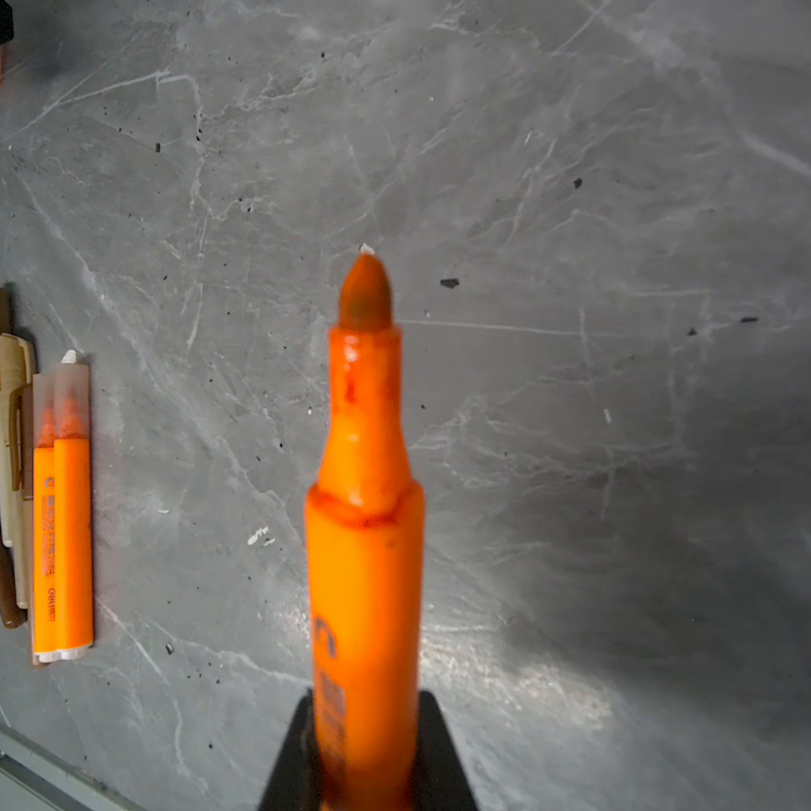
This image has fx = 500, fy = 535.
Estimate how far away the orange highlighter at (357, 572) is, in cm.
6.2
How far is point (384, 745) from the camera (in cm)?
6.3
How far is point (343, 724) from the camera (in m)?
0.063
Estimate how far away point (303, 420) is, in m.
0.196
